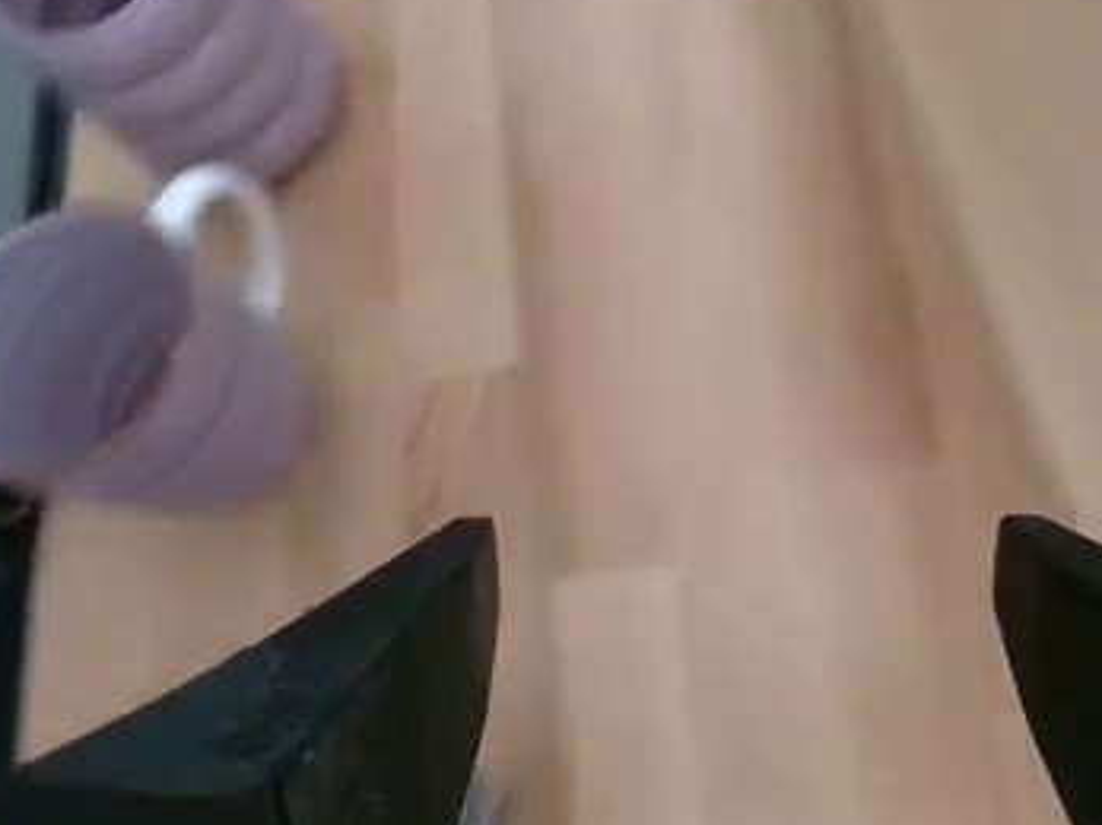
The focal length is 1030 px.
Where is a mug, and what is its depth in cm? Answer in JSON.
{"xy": [115, 382], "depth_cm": 35.4}
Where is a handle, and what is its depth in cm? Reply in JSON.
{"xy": [214, 182], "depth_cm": 32.6}
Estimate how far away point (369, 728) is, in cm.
7.0
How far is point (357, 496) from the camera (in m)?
0.37
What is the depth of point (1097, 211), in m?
0.20
